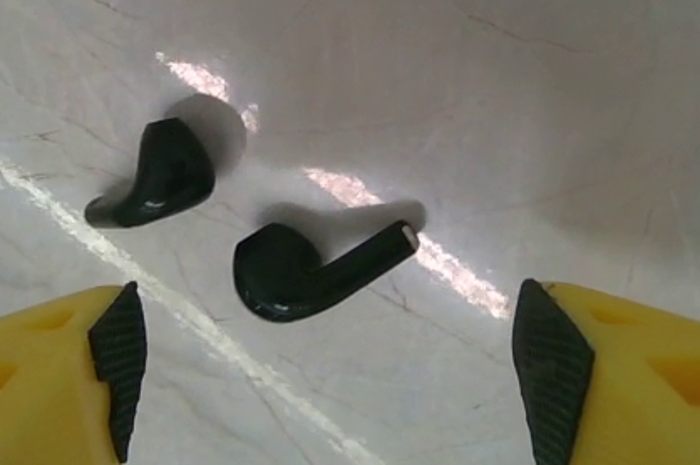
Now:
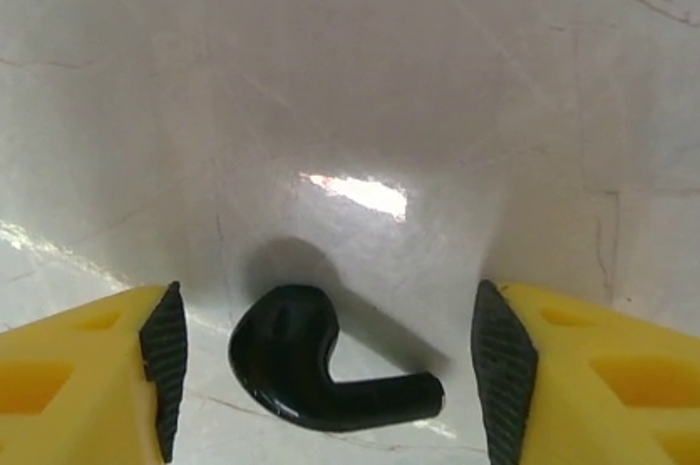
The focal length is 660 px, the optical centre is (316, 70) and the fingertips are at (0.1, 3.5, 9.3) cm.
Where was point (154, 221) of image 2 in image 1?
[587, 203]
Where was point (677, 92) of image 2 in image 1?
out of view
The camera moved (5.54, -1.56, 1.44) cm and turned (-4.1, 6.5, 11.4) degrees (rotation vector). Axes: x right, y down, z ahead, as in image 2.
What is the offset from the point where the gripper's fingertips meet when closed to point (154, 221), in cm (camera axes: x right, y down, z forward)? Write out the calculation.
Same point in image 1: (587, 203)
Lens distortion: small
Corrected for the turn = (587, 203) rotated by (4.1, -6.5, -11.4) degrees = (517, 104)
Disparity in x = 517 - 154 = 363 px
Pixels from centre = 517 - 316 = 201 px
Depth = (focal length * move right - pixels from centre * move ahead) / disparity = (660 * 5.54 - 201 * 1.44) / 363 = (3656.4 - 289.44) / 363 = 3366.96 / 363 = 9.3 cm
Right of the camera = (x - centre x) * depth / focal length = (154 - 316) * 9.3 / 660 = -2.3 cm
Down from the camera = (y - centre y) * depth / focal length = (221 - 70) * 9.3 / 660 = 2.1 cm
Offset = (right, down, depth) - fingertips = (-2.3, 2.1, 9.3) - (0.1, 3.5, 9.3) = (-2.4, -1.4, 0.0) cm
Between the fingers? maybe
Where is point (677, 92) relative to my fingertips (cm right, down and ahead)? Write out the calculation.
Same point in image 1: out of view, so can't triangulate
Depth: about 7.6 cm
Right of the camera = (x - centre x) * depth / focal length = (677 - 316) * 7.6 / 660 = 4.2 cm
Down from the camera = (y - centre y) * depth / focal length = (92 - 70) * 7.6 / 660 = 0.3 cm
Offset = (right, down, depth) - fingertips = (4.2, 0.3, 7.6) - (0.1, 3.5, 9.3) = (4.1, -3.2, -1.7) cm
Between the fingers? no
